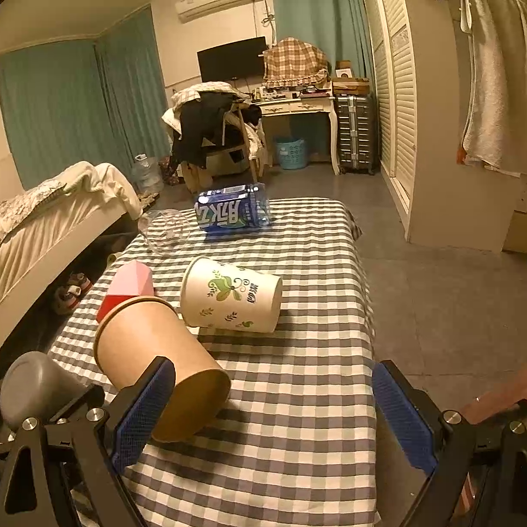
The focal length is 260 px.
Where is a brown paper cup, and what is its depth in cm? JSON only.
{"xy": [142, 329], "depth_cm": 16.7}
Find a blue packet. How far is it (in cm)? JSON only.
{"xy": [235, 207], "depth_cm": 37.1}
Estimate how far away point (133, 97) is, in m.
2.315
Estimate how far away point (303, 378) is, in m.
0.206
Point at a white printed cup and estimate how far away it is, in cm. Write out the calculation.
Position in the image: (221, 296)
Opposite edges: (228, 328), (233, 265)
Size in pixels = sqrt((233 - 228)^2 + (328 - 265)^2) = 63 px
Physical size ≈ 5.6 cm
Depth = focal length * physical size / size in pixels = 260 * 5.6 / 63 = 23.1 cm
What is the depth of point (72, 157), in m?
2.080
